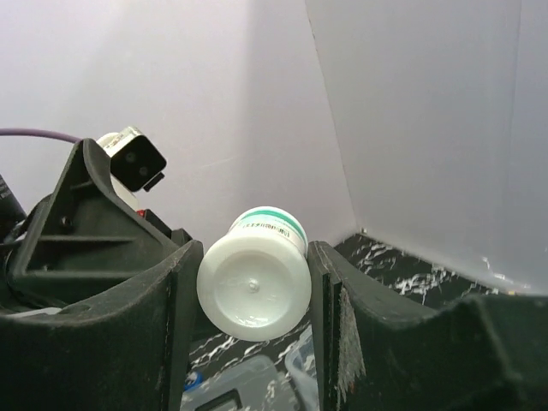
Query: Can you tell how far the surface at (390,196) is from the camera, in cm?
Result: The surface at (390,196) sits about 79.9 centimeters away.
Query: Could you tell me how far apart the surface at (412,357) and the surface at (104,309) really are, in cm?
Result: Roughly 6.1 centimeters.
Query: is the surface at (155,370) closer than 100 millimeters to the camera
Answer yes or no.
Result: yes
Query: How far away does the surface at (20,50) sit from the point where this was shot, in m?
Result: Around 0.539 meters.
